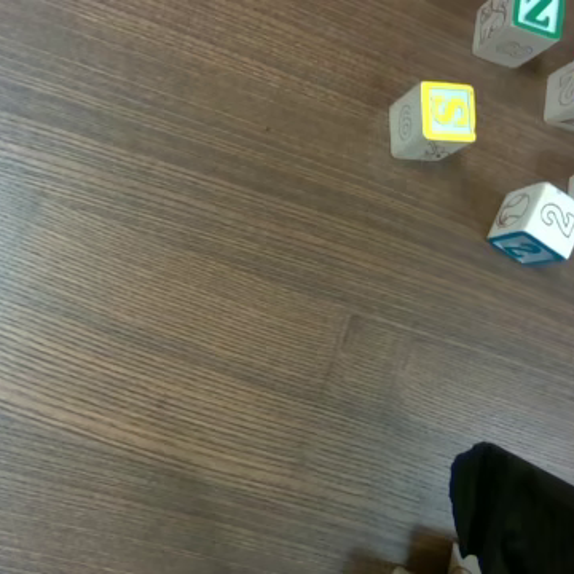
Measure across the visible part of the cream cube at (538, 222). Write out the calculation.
True size ≈ 4.1 cm
Edges: (520, 261), (556, 188)
Size in the image = √((556 - 520)² + (261 - 188)²) = 81 px
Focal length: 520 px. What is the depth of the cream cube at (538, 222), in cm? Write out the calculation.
Depth = focal length × true size / size in the image = 520 × 4.1 / 81 = 26.3 cm
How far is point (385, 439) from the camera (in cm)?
26.6
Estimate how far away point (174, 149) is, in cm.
25.8
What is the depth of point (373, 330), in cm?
27.0
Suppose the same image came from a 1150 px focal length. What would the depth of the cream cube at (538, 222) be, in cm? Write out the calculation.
Depth = focal length × true size / size in the image = 1150 × 4.1 / 81 = 58.2 cm
